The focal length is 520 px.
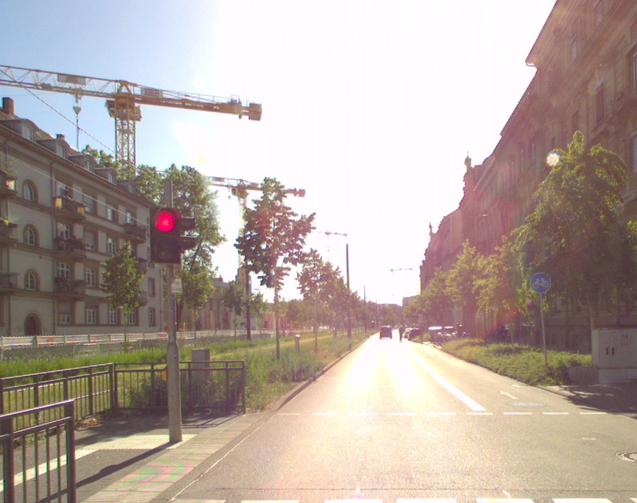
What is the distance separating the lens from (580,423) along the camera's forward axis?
7613 mm

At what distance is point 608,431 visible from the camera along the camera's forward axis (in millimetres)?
7002

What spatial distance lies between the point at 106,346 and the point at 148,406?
759 inches

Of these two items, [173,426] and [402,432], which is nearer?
[402,432]

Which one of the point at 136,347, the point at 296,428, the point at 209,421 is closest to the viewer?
the point at 296,428

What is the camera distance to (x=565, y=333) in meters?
28.0

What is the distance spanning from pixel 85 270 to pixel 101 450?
43.4m

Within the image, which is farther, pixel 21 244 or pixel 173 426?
pixel 21 244

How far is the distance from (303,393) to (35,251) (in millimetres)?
34419

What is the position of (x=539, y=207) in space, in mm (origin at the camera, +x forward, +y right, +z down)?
(15872, 6931, -1341)

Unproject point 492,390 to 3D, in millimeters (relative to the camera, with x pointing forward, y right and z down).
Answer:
(12161, 4312, 3375)

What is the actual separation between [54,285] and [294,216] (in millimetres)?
31633

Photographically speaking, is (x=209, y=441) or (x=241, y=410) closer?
(x=209, y=441)

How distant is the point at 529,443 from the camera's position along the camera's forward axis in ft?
20.9

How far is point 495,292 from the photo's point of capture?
25099mm

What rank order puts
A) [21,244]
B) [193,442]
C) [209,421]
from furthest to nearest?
[21,244] → [209,421] → [193,442]

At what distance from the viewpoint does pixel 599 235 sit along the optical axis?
14.1 m

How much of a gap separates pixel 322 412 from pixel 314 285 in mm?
17021

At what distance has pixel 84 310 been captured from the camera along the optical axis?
1798 inches

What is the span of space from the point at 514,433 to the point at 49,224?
42.3 metres

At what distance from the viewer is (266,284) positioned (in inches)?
675

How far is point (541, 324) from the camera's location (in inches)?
1371

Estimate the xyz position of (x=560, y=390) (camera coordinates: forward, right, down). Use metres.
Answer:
(11.77, 5.91, 3.30)
